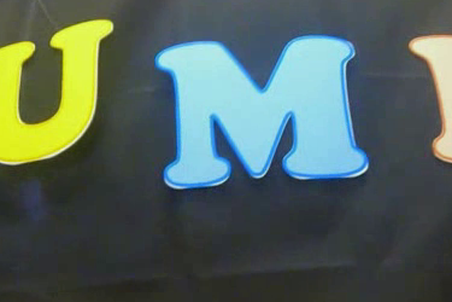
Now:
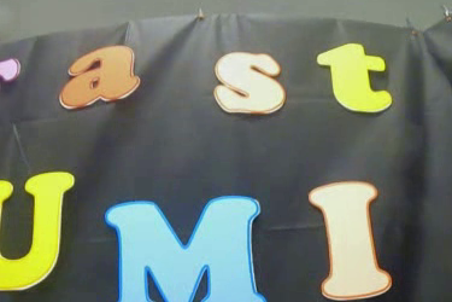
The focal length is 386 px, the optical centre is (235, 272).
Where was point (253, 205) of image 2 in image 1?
[346, 47]
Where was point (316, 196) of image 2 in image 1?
[418, 45]
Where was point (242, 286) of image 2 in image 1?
[337, 139]
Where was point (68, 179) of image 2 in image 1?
[105, 26]
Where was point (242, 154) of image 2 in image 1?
out of view
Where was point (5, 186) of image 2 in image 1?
[25, 47]
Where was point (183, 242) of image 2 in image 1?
[260, 85]
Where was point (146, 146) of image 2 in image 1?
out of view
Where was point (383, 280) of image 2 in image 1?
out of view
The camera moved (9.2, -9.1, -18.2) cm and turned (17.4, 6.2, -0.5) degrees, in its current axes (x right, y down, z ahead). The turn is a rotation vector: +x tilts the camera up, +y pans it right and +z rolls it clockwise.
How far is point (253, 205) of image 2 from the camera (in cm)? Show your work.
Same point in image 1: (346, 47)
Lens distortion: too large to triangulate
Estimated depth ≈ 89.0 cm
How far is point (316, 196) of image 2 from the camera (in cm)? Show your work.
Same point in image 1: (418, 45)
Lens distortion: too large to triangulate
Estimated depth ≈ 89.9 cm
